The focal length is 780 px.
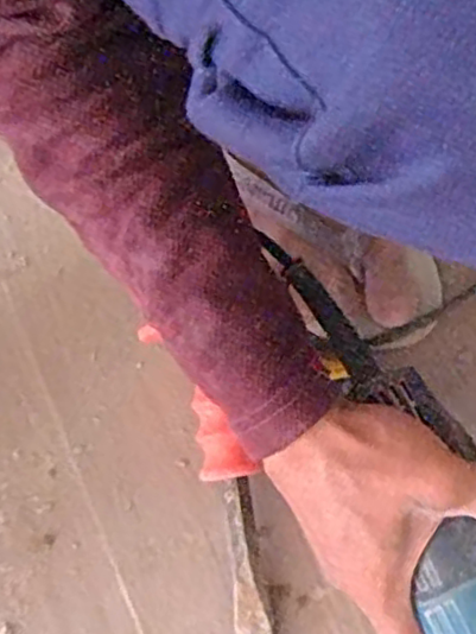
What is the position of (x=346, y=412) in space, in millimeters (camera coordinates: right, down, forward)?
(47, 41, 335)

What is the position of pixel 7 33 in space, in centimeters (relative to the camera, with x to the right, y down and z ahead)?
(-8.4, -10.5, 30.2)

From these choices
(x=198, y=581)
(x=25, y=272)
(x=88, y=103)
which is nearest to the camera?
(x=88, y=103)

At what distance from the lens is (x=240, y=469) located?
1.407 ft

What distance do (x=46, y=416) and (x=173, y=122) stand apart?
0.233 m

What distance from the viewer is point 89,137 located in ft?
1.048

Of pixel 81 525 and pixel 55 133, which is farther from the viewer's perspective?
pixel 81 525

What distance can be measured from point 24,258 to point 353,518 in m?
0.293

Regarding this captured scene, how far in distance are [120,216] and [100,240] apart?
0.068ft

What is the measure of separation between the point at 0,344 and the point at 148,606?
0.595 ft

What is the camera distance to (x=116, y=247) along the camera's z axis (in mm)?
340

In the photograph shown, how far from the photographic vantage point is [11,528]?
470 mm

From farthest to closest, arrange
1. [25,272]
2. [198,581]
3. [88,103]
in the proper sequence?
[25,272] → [198,581] → [88,103]

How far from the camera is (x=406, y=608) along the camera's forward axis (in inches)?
13.55

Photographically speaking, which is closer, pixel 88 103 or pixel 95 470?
pixel 88 103

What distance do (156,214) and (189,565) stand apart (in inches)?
8.78

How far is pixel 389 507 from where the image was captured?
0.323 m

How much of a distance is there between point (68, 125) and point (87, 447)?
8.79 inches

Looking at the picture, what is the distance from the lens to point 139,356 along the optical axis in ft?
1.610

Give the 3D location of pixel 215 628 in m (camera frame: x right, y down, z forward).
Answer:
(-0.011, 0.171, 0.438)

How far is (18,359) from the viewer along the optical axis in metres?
0.500

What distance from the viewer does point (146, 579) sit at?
45.3cm
